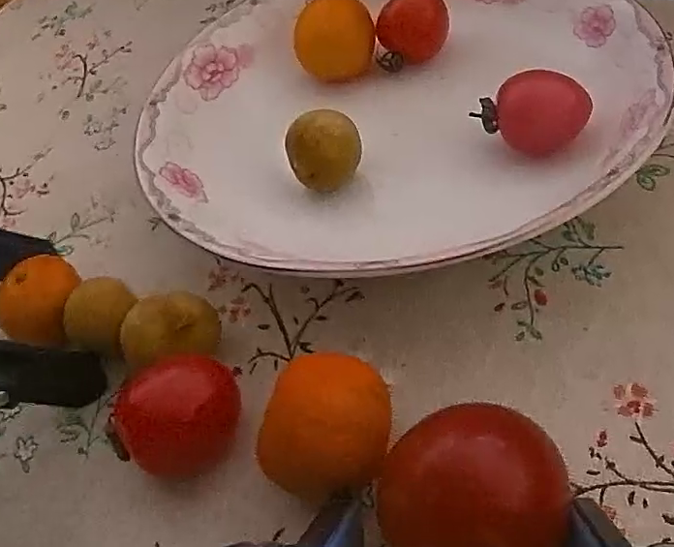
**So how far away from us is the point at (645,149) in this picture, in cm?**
The depth is 18.0 centimetres.

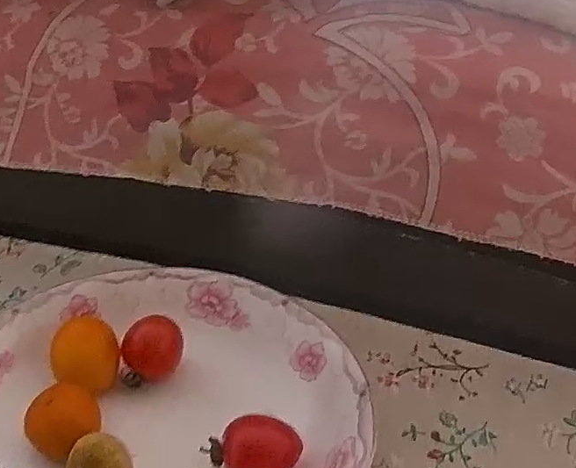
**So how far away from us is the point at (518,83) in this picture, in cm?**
The depth is 30.1 centimetres.

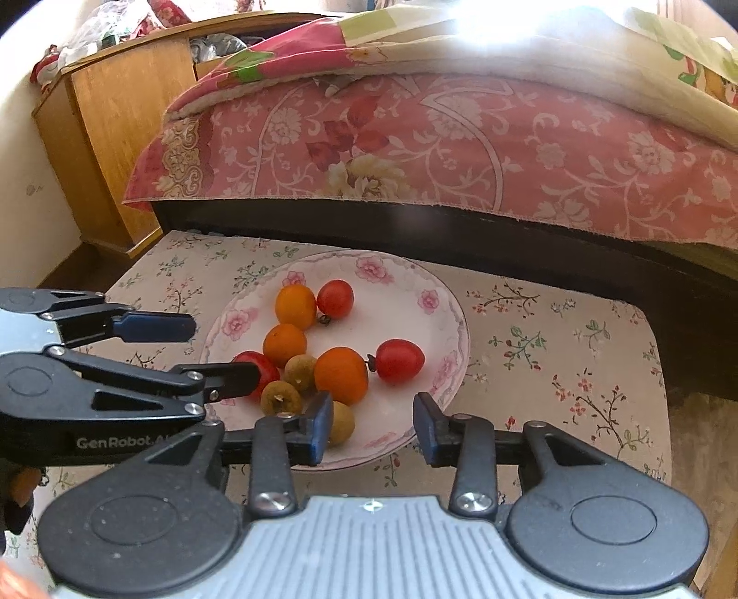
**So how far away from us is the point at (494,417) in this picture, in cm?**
The depth is 20.1 centimetres.

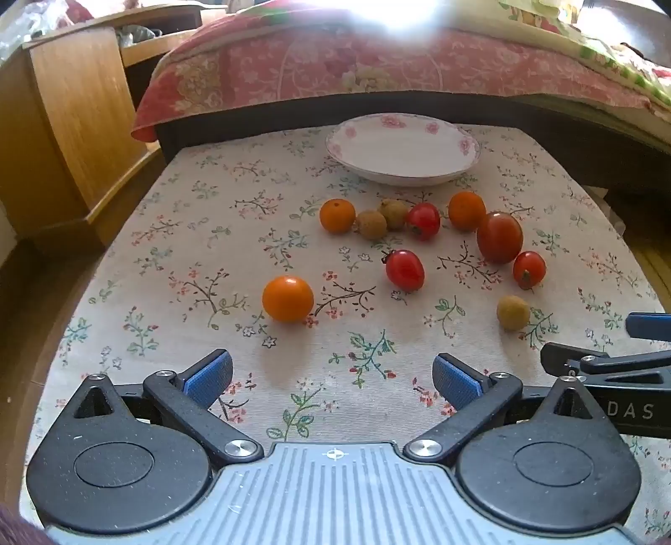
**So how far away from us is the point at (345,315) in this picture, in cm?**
The depth is 22.0 centimetres.

